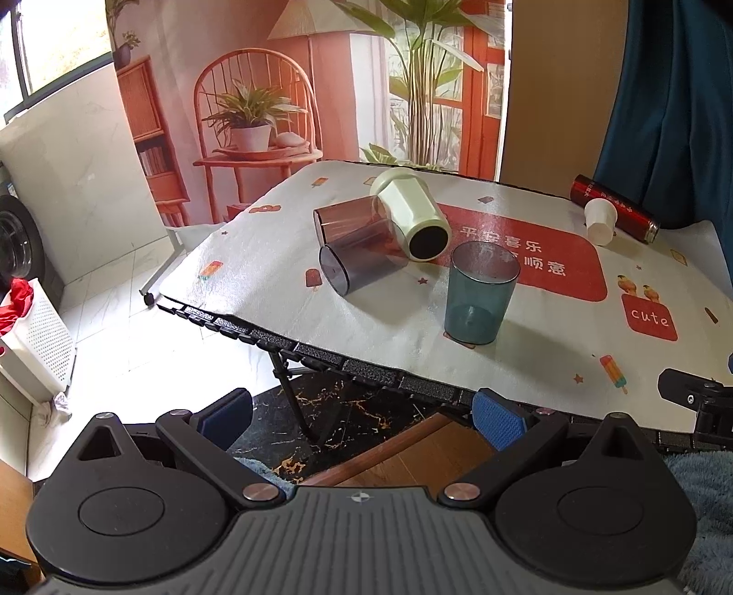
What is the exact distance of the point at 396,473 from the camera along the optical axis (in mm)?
707

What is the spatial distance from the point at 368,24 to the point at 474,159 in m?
0.46

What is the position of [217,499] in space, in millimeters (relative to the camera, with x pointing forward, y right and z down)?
(55, -28, 37)

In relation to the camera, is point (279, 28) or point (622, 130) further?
point (279, 28)

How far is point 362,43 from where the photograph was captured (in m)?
0.66

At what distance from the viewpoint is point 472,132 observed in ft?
2.54

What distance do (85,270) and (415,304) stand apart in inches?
73.87

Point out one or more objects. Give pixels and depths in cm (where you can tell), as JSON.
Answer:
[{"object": "clear teal cup", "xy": [481, 293]}, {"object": "brownish clear cup", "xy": [351, 220]}, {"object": "grey clear cup", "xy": [355, 268]}, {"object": "white basket", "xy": [37, 339]}, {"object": "cream cup", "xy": [410, 213], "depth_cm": 42.5}, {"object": "small white paper cup", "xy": [603, 220], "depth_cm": 44.8}]

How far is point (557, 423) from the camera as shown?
8.5cm

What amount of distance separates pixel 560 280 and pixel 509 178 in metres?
0.53

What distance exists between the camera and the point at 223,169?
1001 millimetres

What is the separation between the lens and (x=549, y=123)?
2.048ft

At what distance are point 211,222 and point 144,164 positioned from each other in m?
0.37

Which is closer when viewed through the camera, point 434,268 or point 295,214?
point 434,268

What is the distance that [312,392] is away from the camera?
0.91 m

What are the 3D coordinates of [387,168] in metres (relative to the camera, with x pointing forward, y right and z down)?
(0.709, 0.057, -0.312)

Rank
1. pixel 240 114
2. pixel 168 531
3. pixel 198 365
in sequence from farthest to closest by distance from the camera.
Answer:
pixel 198 365
pixel 240 114
pixel 168 531

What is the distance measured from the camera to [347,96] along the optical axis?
77.8 cm
